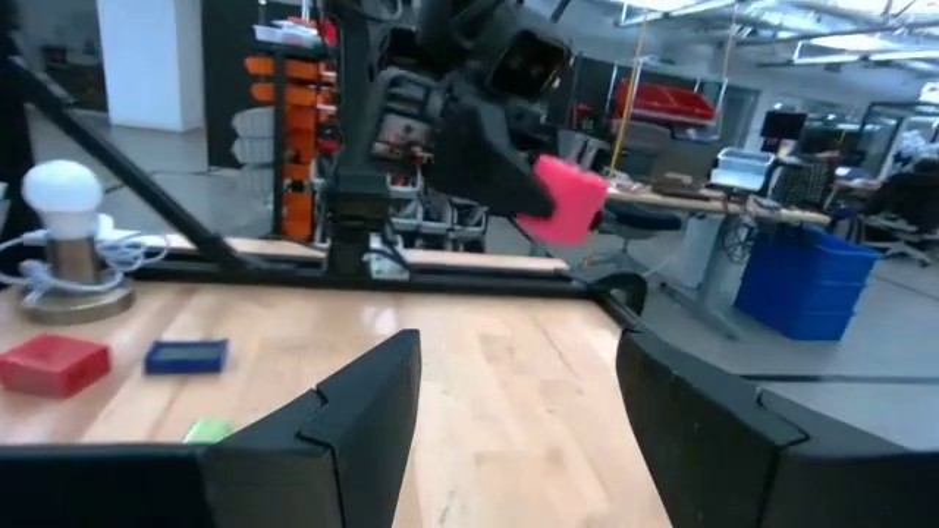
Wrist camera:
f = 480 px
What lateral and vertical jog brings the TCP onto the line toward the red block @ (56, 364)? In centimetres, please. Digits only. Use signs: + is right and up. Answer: [-33.5, -14.4]
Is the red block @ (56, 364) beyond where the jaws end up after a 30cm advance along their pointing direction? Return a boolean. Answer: False
